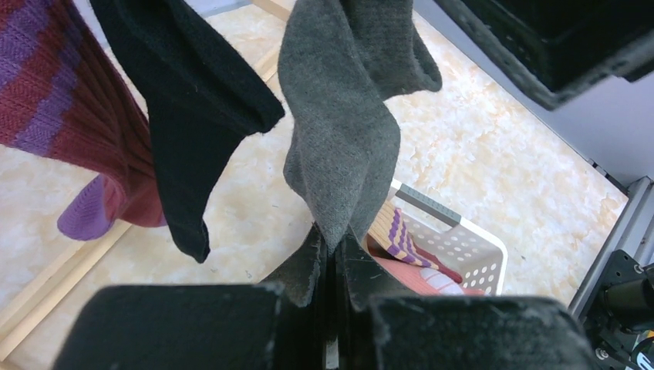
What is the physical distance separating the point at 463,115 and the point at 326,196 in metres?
0.547

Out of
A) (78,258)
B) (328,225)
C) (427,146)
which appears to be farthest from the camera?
(427,146)

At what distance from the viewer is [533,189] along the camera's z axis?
0.551 metres

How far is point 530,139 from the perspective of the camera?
608mm

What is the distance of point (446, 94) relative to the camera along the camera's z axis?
609 mm

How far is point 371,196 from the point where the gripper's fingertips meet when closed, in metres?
0.023

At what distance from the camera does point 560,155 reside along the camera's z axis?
1.993 feet

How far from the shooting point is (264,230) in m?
0.409

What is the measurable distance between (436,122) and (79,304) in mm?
542

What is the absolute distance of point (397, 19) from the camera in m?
0.114

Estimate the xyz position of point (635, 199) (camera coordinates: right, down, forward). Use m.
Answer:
(0.552, 0.026, 0.599)

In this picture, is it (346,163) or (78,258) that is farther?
(78,258)

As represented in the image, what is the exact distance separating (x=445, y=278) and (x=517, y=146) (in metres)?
0.375

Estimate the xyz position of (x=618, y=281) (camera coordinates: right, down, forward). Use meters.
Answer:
(0.423, 0.143, 0.487)

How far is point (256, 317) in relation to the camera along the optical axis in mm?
32

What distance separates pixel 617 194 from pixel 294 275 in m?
0.730

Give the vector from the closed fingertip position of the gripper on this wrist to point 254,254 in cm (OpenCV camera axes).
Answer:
(-9.1, 6.3, 24.3)

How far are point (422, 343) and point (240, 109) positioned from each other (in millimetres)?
118

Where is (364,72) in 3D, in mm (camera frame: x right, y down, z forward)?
(12, -42, 123)

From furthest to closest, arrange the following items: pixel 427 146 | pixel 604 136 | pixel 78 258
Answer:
pixel 604 136 > pixel 427 146 > pixel 78 258

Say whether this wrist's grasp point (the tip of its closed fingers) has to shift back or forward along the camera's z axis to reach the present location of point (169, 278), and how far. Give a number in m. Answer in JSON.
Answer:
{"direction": "forward", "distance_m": 0.209}

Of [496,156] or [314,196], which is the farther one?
[496,156]

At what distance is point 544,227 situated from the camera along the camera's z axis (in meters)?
0.519

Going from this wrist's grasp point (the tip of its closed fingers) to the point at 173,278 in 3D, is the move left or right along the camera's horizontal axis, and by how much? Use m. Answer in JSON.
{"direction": "left", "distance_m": 0.172}

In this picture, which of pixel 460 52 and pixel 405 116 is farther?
pixel 460 52

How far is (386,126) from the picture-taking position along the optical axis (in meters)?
0.131

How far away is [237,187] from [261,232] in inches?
2.65
